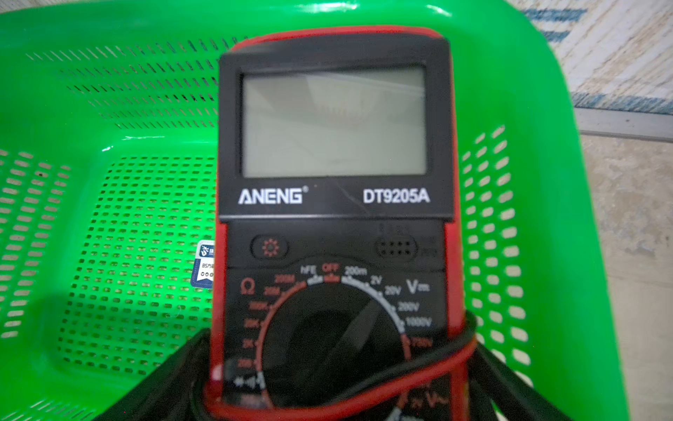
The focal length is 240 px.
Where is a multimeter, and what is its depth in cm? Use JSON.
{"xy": [337, 287], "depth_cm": 7.8}
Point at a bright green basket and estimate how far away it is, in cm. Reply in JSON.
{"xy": [108, 71], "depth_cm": 17.1}
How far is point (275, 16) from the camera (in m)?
0.13
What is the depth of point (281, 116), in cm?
8.7
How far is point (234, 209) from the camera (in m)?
0.08
